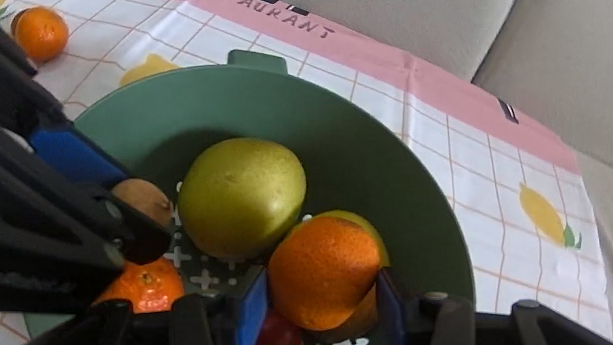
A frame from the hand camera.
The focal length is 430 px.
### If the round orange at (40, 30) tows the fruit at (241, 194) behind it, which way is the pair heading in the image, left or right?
Left.

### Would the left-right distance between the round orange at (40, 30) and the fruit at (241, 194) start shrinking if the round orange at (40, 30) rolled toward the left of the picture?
No.

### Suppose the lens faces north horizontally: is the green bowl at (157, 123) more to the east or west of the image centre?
West.

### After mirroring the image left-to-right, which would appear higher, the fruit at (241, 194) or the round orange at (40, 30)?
The round orange.

